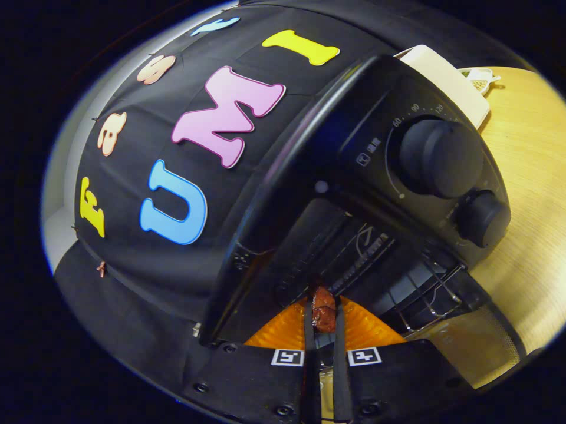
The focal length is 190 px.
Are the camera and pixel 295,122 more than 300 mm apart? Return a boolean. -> True
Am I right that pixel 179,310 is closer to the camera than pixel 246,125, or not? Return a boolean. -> False
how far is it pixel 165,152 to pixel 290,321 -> Around 731 mm.
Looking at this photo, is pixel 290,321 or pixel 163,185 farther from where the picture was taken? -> Pixel 163,185.
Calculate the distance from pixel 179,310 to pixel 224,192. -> Around 714 mm.
